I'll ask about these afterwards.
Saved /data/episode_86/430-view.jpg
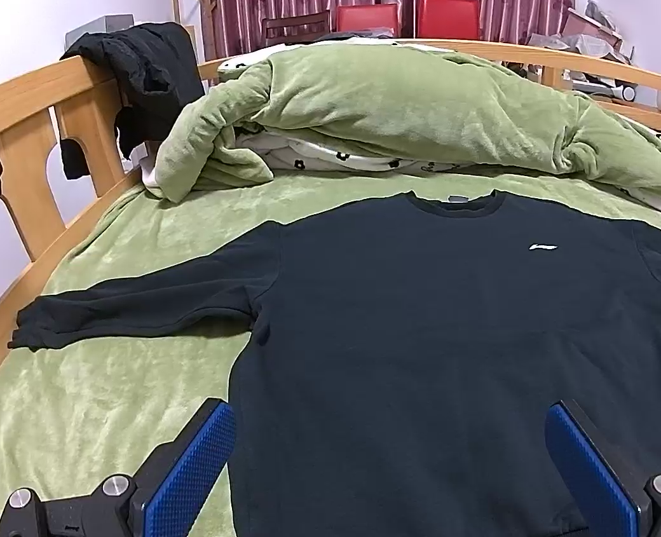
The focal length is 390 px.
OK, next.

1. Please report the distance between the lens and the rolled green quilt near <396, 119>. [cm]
around 69.4 centimeters
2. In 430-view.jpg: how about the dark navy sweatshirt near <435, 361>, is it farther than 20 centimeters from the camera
yes
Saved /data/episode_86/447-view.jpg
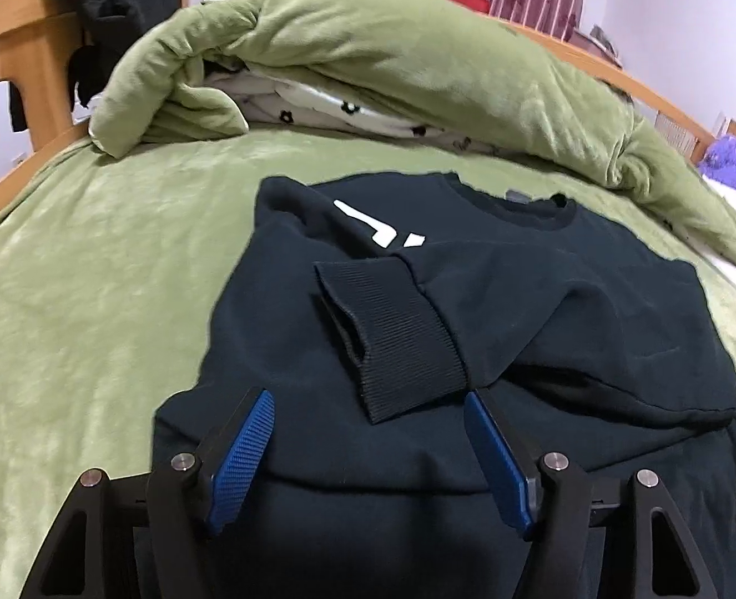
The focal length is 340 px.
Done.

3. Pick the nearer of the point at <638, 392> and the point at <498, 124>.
the point at <638, 392>
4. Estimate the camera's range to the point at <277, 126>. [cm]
around 48.2 centimeters
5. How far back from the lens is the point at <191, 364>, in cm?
around 18.8 centimeters
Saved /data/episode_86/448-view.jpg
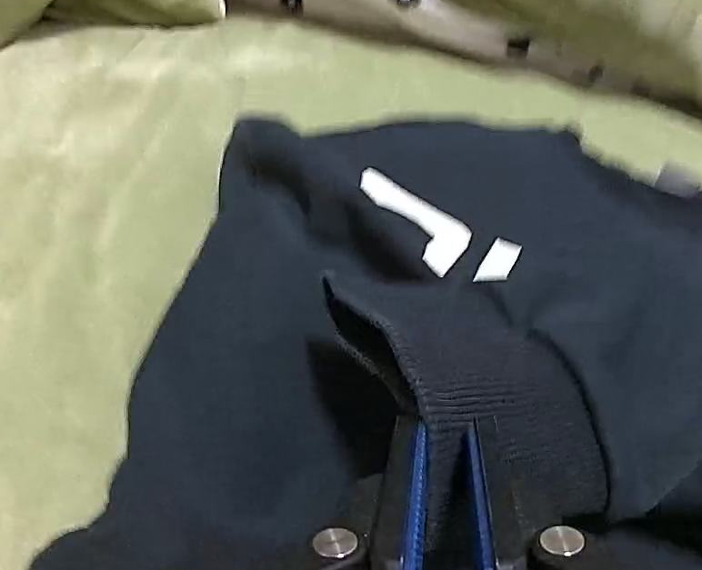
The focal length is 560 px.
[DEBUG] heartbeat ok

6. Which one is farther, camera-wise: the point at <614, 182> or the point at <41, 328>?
the point at <614, 182>
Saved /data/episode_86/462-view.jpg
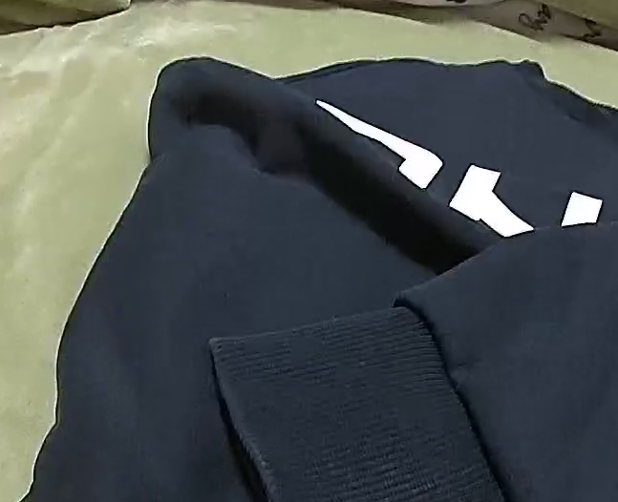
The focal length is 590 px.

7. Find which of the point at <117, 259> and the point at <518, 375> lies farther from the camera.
the point at <117, 259>
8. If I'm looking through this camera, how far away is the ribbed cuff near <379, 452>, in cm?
around 11.8 centimeters
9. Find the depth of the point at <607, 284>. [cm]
around 15.1 centimeters
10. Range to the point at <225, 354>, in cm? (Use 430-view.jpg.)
around 42.7 centimeters
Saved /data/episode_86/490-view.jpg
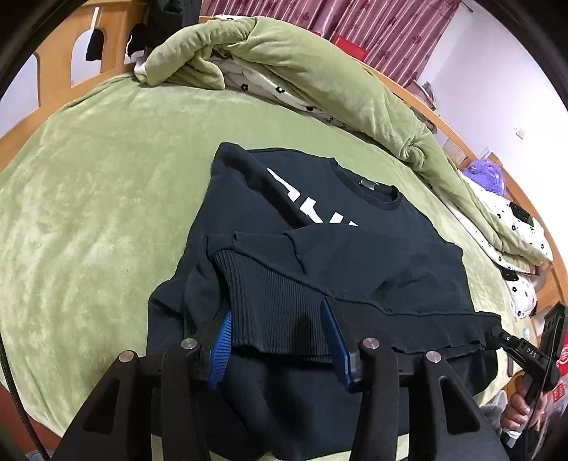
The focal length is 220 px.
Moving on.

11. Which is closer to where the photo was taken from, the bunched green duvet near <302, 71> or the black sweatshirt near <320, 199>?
the black sweatshirt
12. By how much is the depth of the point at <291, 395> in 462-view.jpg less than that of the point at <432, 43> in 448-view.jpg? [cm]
31.0 centimeters
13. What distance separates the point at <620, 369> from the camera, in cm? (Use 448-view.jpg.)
around 17.0 centimeters
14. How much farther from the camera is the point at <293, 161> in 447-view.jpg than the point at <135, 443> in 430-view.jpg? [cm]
5.5 centimeters
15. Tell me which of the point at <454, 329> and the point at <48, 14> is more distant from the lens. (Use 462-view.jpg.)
the point at <48, 14>
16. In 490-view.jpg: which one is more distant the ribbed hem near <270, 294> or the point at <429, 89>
the point at <429, 89>
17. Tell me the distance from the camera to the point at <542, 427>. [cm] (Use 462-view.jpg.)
around 12.1 centimeters
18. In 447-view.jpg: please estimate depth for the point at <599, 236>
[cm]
around 33.3 centimeters
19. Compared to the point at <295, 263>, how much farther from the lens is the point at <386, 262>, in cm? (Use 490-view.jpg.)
around 3.8 centimeters
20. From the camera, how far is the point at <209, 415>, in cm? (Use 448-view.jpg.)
around 15.7 centimeters
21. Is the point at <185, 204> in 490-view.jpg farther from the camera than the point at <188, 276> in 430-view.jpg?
no
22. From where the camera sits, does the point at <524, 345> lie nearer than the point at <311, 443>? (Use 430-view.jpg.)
no
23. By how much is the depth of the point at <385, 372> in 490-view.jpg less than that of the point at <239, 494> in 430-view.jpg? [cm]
20.9 centimeters
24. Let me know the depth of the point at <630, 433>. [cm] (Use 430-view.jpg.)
around 25.4 centimeters
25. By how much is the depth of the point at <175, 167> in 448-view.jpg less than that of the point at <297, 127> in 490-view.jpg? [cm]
17.5 centimeters
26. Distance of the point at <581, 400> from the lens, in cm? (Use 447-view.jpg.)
around 17.3 centimeters
